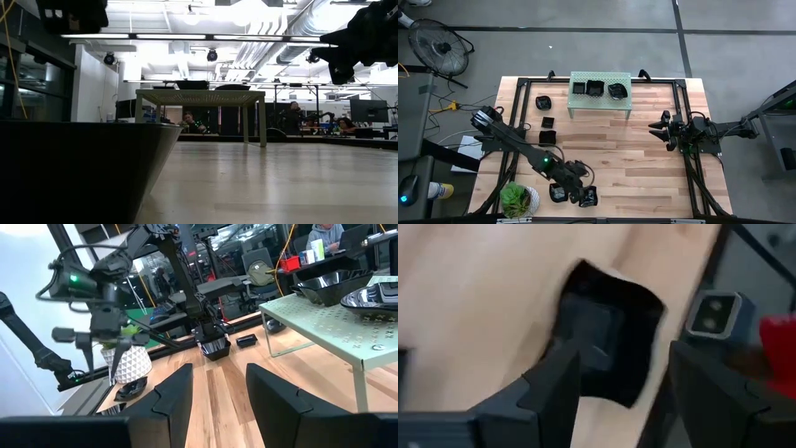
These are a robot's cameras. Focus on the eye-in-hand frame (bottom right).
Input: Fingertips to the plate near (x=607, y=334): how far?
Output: 127 mm
